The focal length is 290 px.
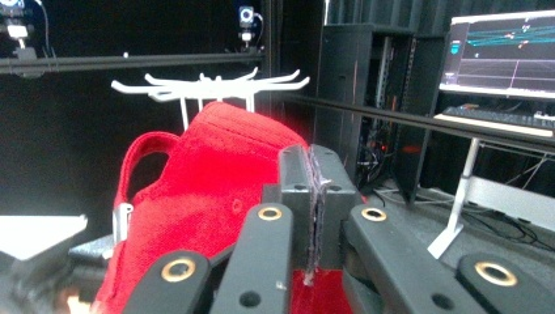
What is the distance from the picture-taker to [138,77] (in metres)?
1.23

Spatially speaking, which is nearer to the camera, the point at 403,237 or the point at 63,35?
the point at 403,237

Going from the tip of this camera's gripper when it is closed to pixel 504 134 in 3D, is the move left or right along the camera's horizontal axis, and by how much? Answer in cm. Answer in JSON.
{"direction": "right", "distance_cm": 74.3}

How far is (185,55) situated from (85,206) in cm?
79.7

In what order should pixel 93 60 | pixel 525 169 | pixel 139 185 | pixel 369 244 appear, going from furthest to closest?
pixel 525 169 → pixel 139 185 → pixel 93 60 → pixel 369 244

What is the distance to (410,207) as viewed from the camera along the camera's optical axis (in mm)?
1944

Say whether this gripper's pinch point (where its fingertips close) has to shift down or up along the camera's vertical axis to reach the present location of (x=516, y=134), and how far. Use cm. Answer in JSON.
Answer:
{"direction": "up", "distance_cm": 8.0}

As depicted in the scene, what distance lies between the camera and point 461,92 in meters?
1.42

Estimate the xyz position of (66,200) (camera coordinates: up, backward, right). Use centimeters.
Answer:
(-18.6, -118.8, -88.7)

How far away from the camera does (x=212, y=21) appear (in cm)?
138.8

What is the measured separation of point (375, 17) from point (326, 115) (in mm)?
897

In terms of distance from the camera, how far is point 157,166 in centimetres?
142.1

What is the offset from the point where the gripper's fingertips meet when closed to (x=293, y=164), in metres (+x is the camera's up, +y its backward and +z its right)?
(0.004, 0.014, -0.003)

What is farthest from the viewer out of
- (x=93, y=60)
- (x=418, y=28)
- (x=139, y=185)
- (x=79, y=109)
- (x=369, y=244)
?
(x=418, y=28)

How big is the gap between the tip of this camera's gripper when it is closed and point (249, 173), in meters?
0.04

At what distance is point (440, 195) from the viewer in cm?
207.1

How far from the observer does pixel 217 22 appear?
1407 mm

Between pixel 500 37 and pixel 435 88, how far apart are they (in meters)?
0.33

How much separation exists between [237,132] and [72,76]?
4.046ft

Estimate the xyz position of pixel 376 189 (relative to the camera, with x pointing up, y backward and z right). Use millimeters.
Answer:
(-246, -2156, 753)

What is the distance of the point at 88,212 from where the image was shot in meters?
1.27

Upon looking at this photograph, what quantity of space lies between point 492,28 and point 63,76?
180.9 centimetres

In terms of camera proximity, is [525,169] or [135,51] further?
[525,169]

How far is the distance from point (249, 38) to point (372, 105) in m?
1.02

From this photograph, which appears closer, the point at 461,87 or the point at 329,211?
the point at 329,211

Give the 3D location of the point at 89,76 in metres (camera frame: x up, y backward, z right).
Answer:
(0.314, -1.106, -0.734)

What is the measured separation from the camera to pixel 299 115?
1.72m
